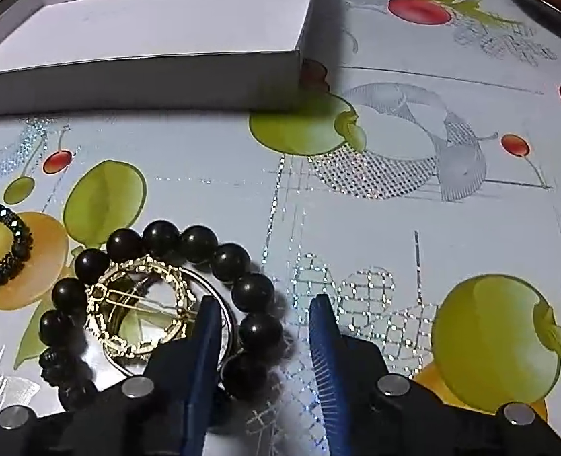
Find the depth of the surface at (x=33, y=9).
Approximately 33.0 centimeters.
Find the depth of the surface at (x=171, y=31).
Approximately 26.4 centimeters.
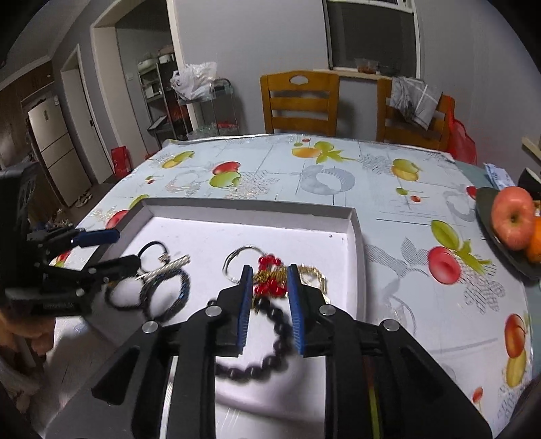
Find the depth of the surface at (x=285, y=130).
Approximately 107.2 centimeters.
Find the depth of the surface at (x=123, y=282).
Approximately 20.0 centimeters.
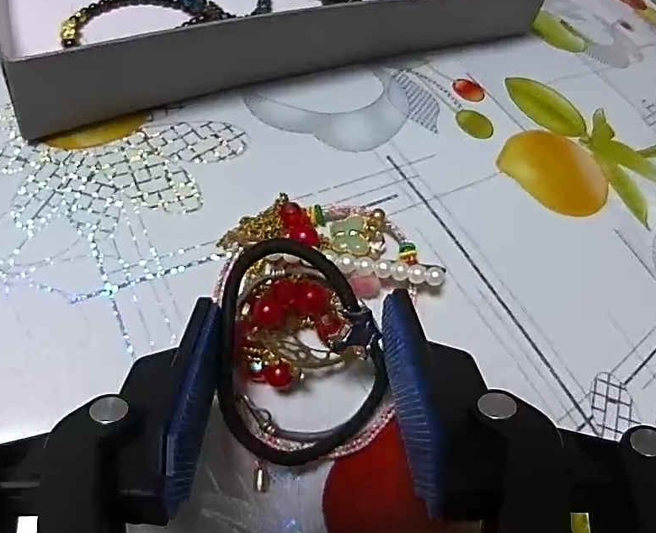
Find the depth of the surface at (x=647, y=145).
Approximately 25.1 centimeters.
Find the depth of the surface at (x=252, y=47).
Approximately 18.7 centimeters.
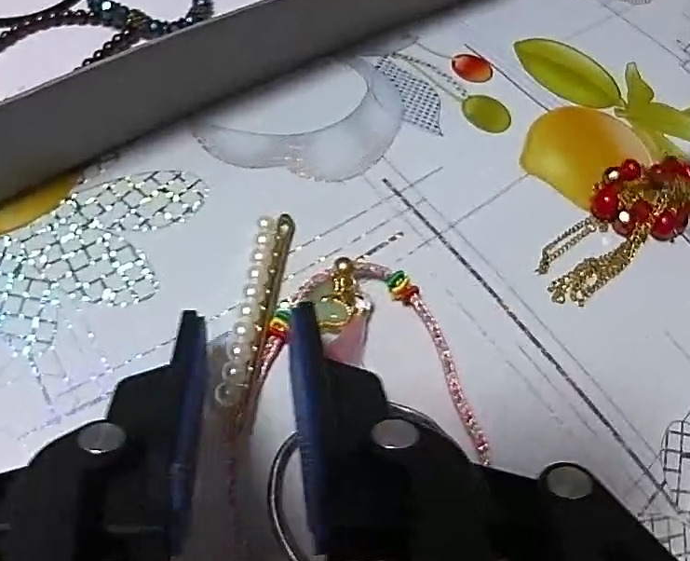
Find the depth of the surface at (x=353, y=421).
Approximately 8.9 centimeters.
Find the depth of the surface at (x=277, y=398).
Approximately 13.6 centimeters.
